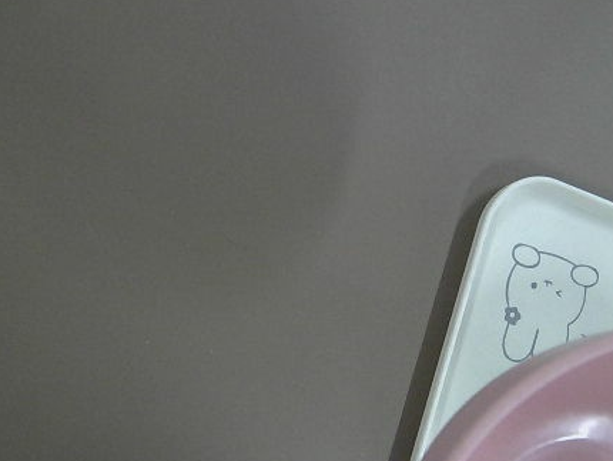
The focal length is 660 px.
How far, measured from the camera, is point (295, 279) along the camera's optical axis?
320mm

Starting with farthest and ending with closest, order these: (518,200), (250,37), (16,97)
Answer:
(518,200), (250,37), (16,97)

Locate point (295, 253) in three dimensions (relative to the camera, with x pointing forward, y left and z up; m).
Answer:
(0.320, 0.005, -0.011)

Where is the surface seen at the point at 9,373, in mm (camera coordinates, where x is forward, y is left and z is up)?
(284, 126, -60)

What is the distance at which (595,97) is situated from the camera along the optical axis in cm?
36.8

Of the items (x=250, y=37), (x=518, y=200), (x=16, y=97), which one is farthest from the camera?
(x=518, y=200)

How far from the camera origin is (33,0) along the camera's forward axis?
0.930ft

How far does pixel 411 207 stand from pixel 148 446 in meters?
0.170

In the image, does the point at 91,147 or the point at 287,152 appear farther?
the point at 287,152

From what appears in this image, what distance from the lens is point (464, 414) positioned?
0.603 feet

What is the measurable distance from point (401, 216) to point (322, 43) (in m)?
0.092

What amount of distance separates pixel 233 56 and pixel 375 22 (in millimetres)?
74

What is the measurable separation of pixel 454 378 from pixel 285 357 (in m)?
0.093

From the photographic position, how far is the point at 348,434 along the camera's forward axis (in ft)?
1.085

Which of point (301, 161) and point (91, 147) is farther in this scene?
point (301, 161)

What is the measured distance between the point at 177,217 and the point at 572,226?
0.215 m

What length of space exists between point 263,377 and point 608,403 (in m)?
0.164

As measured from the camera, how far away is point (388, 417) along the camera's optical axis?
1.105 ft

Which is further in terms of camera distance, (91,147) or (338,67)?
(338,67)

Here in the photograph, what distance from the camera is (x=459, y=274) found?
0.347m

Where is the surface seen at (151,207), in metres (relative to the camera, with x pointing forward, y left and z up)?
(0.300, 0.069, 0.010)

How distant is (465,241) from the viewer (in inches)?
13.66

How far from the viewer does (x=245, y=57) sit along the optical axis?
310 mm
